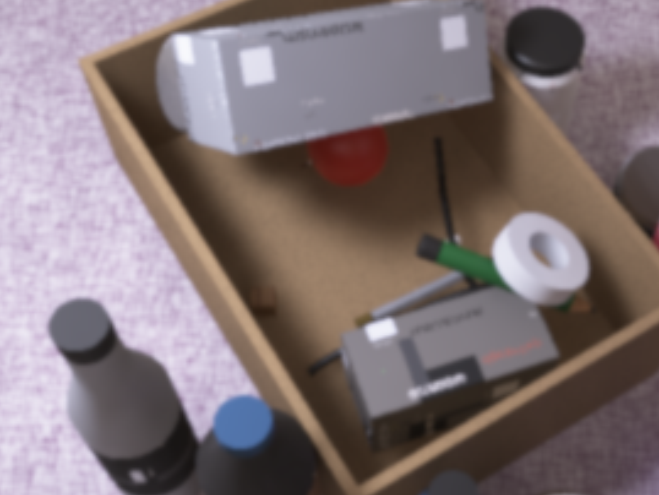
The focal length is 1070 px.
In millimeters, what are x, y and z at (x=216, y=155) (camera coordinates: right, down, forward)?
(-88, -73, 893)

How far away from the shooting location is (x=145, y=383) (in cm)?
61.7

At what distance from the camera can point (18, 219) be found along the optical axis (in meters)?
0.87

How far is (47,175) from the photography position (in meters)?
0.89

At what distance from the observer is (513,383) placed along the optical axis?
2.387ft

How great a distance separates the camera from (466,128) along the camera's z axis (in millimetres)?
880

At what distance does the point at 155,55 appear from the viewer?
0.82 meters

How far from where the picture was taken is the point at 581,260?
72.9 centimetres

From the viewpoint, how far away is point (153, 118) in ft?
2.86

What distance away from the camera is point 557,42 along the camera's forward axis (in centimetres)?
78.6
